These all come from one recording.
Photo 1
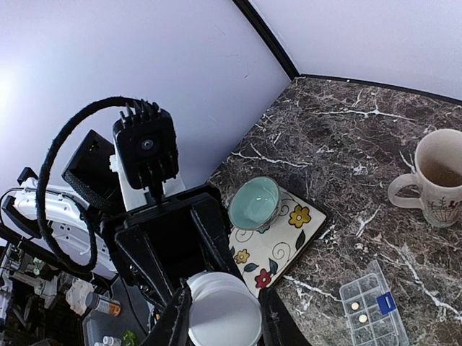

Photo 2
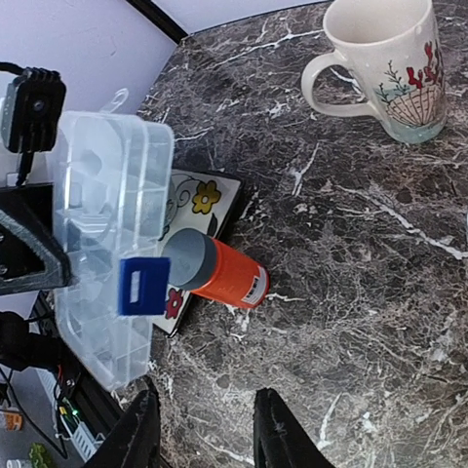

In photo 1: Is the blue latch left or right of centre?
right
